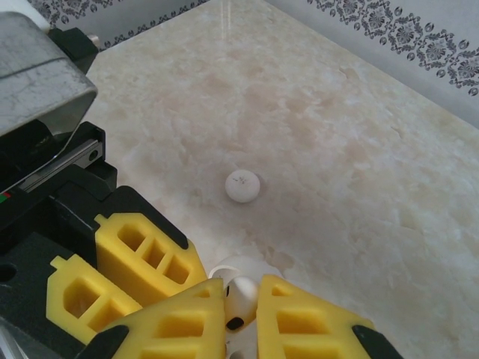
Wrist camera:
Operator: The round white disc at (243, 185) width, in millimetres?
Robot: 50mm
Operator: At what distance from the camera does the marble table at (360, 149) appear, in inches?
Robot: Depth: 18.7in.
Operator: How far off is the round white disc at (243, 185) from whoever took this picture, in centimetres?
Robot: It's roughly 41.1cm from the lens.
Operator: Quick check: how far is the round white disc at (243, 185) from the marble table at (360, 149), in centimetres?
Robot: About 20.9cm.
